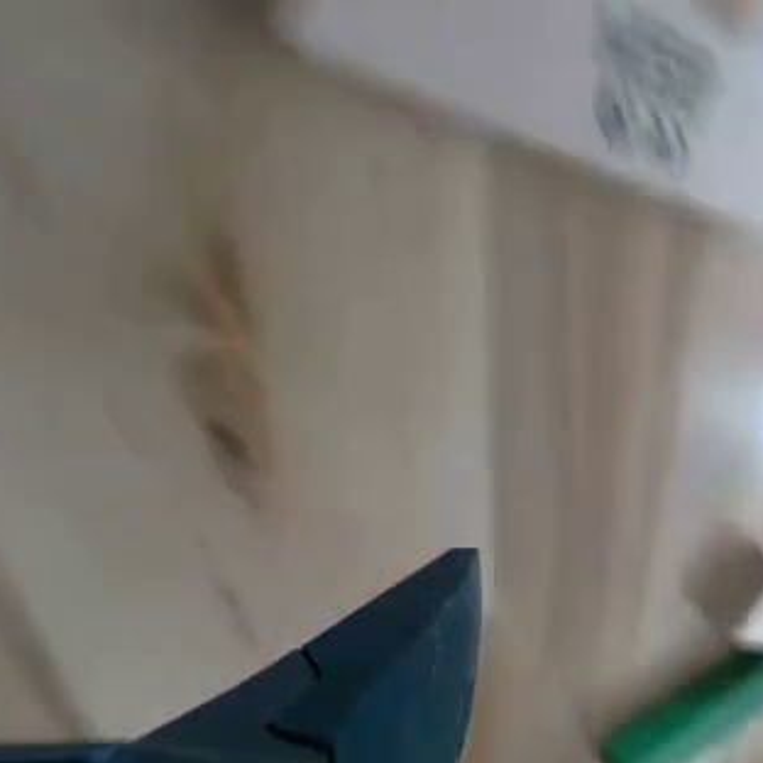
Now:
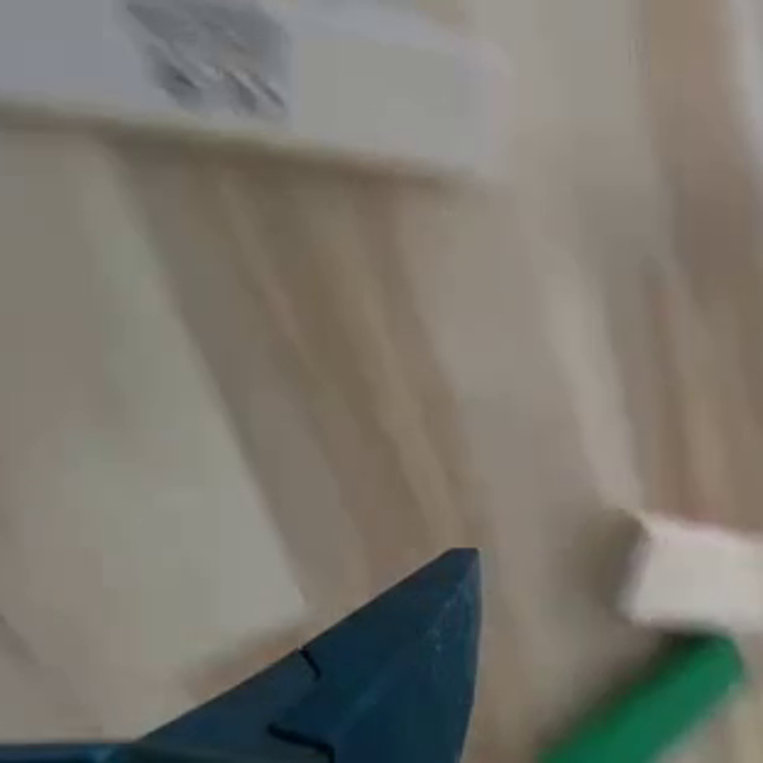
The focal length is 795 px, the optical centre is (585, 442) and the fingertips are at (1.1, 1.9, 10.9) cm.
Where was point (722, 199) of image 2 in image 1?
out of view
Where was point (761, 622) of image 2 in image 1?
out of view
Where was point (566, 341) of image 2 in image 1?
out of view
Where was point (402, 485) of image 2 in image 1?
[606, 499]
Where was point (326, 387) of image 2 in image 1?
[582, 406]
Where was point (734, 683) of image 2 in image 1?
out of view
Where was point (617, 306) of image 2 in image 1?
out of view
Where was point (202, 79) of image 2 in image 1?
[635, 122]
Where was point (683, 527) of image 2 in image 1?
out of view
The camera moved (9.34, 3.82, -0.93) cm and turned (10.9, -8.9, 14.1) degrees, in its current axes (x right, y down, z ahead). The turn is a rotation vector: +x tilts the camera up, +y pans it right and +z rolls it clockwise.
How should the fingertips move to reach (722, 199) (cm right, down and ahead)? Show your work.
In image 1: out of view, so can't triangulate
Depth by eye: about 24.1 cm
Right of the camera = (x - centre x) * depth / focal length = (722 - 585) * 24.1 / 795 = 4.2 cm
Down from the camera = (y - centre y) * depth / focal length = (199 - 442) * 24.1 / 795 = -7.4 cm
From the fingertips = (right, down, depth) - fingertips = (4.2, -7.4, 24.1) - (1.1, 1.9, 10.9) = (3.1, -9.3, 13.2) cm
Between the fingers? no
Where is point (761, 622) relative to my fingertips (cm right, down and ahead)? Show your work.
In image 1: out of view, so can't triangulate
Depth by eye: about 27.9 cm
Right of the camera = (x - centre x) * depth / focal length = (761 - 585) * 27.9 / 795 = 6.2 cm
Down from the camera = (y - centre y) * depth / focal length = (622 - 442) * 27.9 / 795 = 6.3 cm
From the fingertips = (right, down, depth) - fingertips = (6.2, 6.3, 27.9) - (1.1, 1.9, 10.9) = (5.1, 4.4, 17.0) cm
Between the fingers? no
